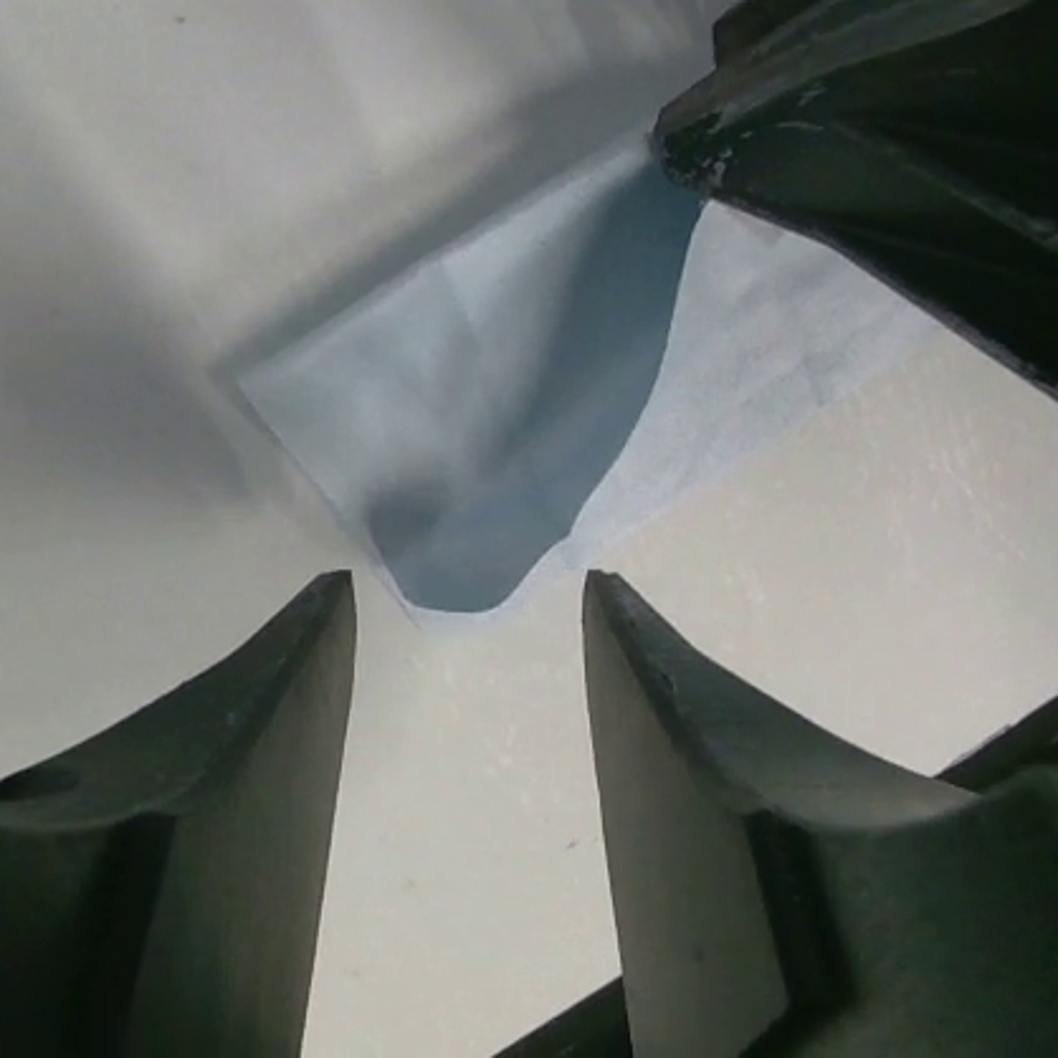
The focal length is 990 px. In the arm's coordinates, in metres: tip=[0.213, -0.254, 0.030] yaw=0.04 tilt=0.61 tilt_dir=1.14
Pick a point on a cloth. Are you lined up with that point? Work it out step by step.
Cloth: pixel (497, 373)
Going straight down, the gripper lands at: (427, 522)
Offset right in the picture ≈ 0.012 m
Offset up in the picture ≈ 0.026 m
Picture right, in the arm's axes = (cos(yaw), sin(yaw)) = (cos(0.04), sin(0.04)) = (0.999, 0.040)
Picture up, in the arm's axes = (-sin(yaw), cos(yaw)) = (-0.040, 0.999)
Move = offset right × picture right + offset up × picture up = 0.012 × (0.999, 0.040) + 0.026 × (-0.040, 0.999) = (0.011, 0.026) m
Target = tip + move = (0.213, -0.254) + (0.011, 0.026) = (0.224, -0.228) m
Length of the move = √(0.011² + 0.026²) = 0.028 m
Lined up (within 0.02 m)? 0.028 ≥ 0.02, so no
